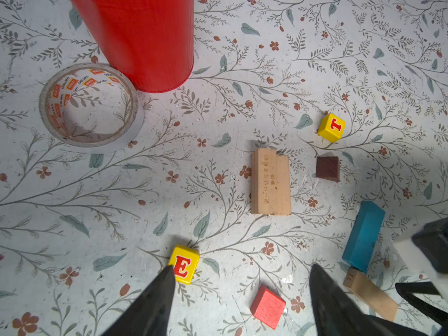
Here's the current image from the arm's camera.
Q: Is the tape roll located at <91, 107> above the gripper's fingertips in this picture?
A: yes
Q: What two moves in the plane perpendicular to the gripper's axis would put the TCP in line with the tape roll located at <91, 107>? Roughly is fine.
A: 7 inches to the left; 2 inches up
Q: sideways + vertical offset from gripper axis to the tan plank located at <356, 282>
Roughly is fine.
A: 6 inches to the right; 6 inches down
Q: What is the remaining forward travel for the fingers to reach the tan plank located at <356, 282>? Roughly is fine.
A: 4 inches
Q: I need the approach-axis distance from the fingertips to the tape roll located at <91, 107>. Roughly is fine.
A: 7 inches
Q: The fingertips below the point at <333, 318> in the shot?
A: no
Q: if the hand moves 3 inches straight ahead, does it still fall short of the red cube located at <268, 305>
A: no
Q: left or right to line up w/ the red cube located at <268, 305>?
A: right
